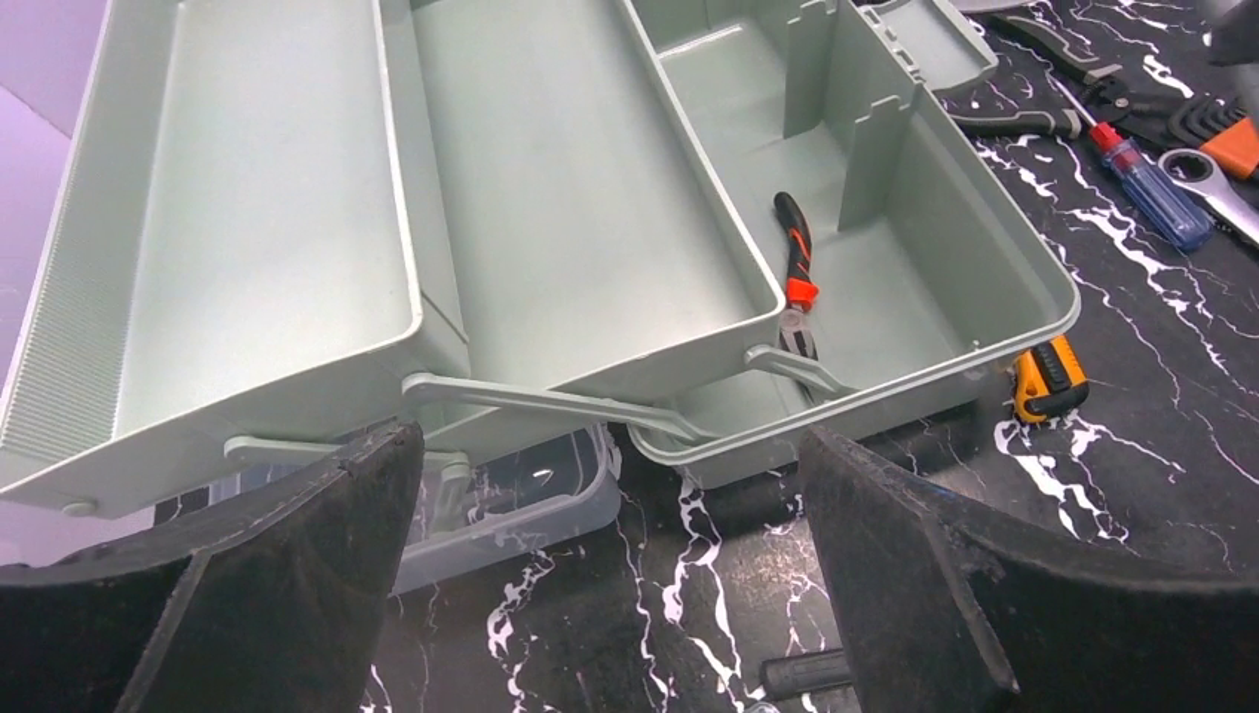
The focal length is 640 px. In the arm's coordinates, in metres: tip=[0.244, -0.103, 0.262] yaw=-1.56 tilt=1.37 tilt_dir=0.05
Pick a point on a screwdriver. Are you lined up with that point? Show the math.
Screwdriver: at (1182, 222)
Where the gripper would land if lowered vertically: (709, 597)
Error right in the image ≈ 0.305 m
Error up in the image ≈ 0.204 m
Image right, in the arm's axes = (cos(yaw), sin(yaw)) = (cos(-1.56), sin(-1.56)) = (0.011, -1.000)
Image up, in the arm's axes = (-sin(yaw), cos(yaw)) = (1.000, 0.011)
Move = error right · image right + error up · image up = 0.305 · (0.011, -1.000) + 0.204 · (1.000, 0.011) = (0.207, -0.303) m
New position = tip + move = (0.244, -0.103) + (0.207, -0.303) = (0.451, -0.406) m
Distance to move = √(0.207² + (-0.303)²) = 0.367 m
Lined up (within 0.02 m)? 0.367 ≥ 0.02, so no
